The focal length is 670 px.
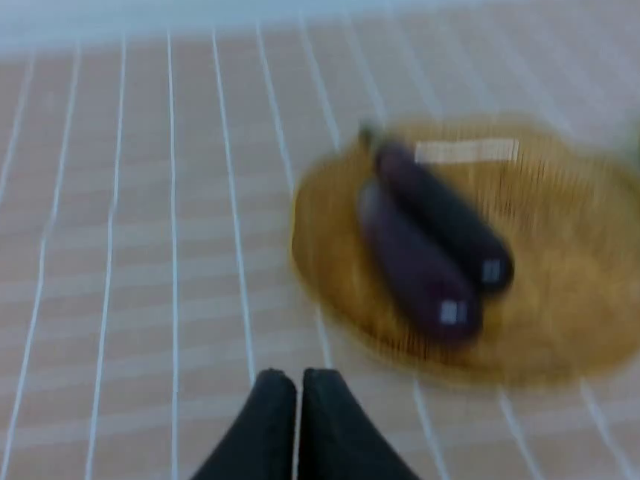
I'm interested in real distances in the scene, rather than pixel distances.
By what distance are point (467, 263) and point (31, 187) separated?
0.379m

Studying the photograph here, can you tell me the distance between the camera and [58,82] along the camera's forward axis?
2.341ft

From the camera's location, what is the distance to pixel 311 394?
0.344ft

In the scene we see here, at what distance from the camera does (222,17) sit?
74.0cm

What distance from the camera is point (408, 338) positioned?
0.433 m

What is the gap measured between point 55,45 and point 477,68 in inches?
18.16

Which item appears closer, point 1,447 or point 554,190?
point 1,447

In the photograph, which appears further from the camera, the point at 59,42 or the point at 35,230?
the point at 59,42

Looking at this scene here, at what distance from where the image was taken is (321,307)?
0.456 meters

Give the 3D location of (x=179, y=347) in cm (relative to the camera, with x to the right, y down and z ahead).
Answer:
(-9.3, 7.1, 43.9)

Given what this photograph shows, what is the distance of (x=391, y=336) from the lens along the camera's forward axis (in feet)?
1.436

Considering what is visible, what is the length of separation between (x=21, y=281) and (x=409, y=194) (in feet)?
0.953

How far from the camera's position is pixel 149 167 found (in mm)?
598

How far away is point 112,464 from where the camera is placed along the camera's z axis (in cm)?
37.5

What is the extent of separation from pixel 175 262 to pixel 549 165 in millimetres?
287

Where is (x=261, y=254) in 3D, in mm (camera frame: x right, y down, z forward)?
(-44, 11, 509)

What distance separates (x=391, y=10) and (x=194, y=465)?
2.058ft

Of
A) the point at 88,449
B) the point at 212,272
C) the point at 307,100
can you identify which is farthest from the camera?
the point at 307,100

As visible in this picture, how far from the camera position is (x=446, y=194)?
18.57 inches

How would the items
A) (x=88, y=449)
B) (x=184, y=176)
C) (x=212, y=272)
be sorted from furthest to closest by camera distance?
(x=184, y=176)
(x=212, y=272)
(x=88, y=449)

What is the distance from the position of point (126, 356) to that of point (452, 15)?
1.984 feet

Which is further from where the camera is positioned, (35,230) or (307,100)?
(307,100)

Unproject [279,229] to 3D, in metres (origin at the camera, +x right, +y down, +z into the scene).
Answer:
(-0.032, -0.008, 0.530)
